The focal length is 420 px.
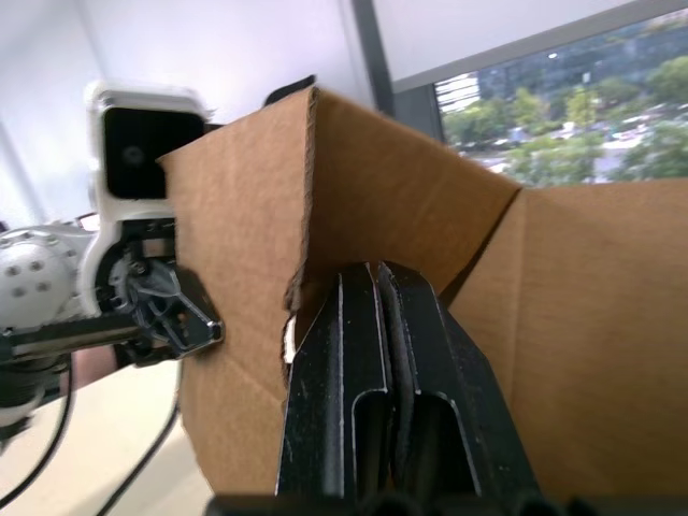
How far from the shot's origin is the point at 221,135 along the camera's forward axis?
108 millimetres

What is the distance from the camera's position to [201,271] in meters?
0.14

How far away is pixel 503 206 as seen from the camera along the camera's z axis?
114mm

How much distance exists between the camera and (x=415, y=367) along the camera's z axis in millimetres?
62

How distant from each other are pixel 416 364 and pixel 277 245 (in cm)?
3.9

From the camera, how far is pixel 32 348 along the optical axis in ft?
0.53

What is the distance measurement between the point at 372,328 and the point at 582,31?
780mm

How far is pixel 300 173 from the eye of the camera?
0.249 feet

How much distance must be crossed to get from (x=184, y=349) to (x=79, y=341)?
55 millimetres

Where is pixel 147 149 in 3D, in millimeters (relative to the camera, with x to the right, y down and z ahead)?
(-81, -43, 173)

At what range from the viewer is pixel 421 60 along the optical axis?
2.741 ft

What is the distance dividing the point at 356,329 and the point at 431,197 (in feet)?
0.16

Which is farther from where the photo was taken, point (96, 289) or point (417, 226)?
point (96, 289)

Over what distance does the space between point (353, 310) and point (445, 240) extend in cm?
4.7

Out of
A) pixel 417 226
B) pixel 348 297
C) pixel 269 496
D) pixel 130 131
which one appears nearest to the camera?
pixel 269 496

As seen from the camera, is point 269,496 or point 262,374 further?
point 262,374

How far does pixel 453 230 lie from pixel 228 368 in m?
0.07

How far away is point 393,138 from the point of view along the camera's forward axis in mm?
96

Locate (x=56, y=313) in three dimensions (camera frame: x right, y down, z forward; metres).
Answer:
(-0.160, 0.033, 0.232)

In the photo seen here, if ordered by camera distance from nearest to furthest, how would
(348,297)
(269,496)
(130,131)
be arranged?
1. (269,496)
2. (348,297)
3. (130,131)

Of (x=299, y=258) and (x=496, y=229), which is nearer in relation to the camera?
(x=299, y=258)

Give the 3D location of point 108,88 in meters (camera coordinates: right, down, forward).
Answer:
(-0.093, -0.065, 0.163)

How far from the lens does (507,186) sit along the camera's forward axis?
0.11 m
